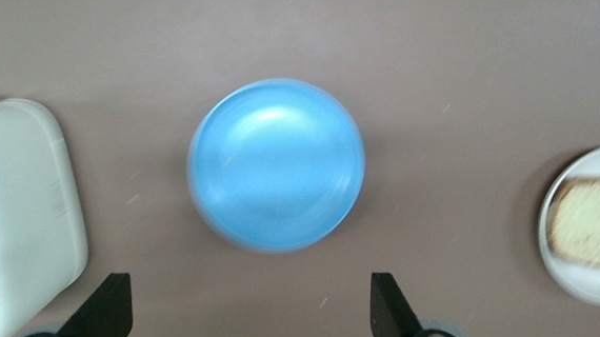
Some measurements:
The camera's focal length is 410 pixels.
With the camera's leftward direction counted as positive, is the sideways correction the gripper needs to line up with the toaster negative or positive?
Positive
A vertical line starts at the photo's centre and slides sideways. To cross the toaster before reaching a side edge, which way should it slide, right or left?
Left
